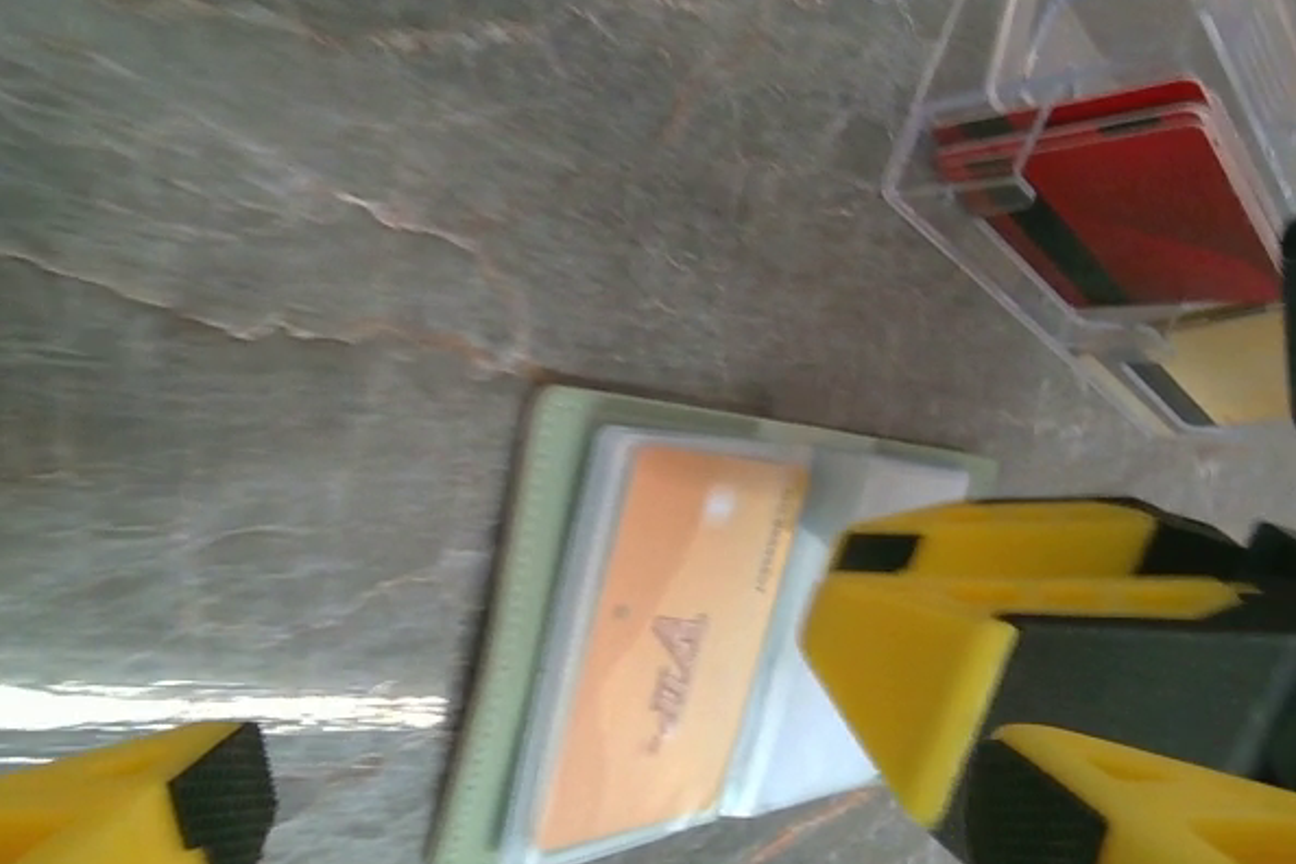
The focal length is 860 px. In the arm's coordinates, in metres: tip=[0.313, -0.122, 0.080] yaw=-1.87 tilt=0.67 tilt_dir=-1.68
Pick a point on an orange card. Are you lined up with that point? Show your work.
Orange card: pixel (699, 546)
Where the gripper would land if it went straight down: (371, 544)
Error right in the image: about 0.064 m
Error up in the image: about -0.016 m
Image right, in the arm's axes = (cos(yaw), sin(yaw)) = (cos(-1.87), sin(-1.87)) = (-0.295, -0.956)
Image up, in the arm's axes = (-sin(yaw), cos(yaw)) = (0.956, -0.295)
Move = error right * image right + error up * image up = 0.064 * (-0.295, -0.956) + (-0.016) * (0.956, -0.295) = (-0.034, -0.056) m
New position = tip + move = (0.313, -0.122) + (-0.034, -0.056) = (0.279, -0.178) m
Length of the move = sqrt((-0.034)^2 + (-0.056)^2) = 0.066 m
Lined up (within 0.02 m)? 0.066 >= 0.02, so no
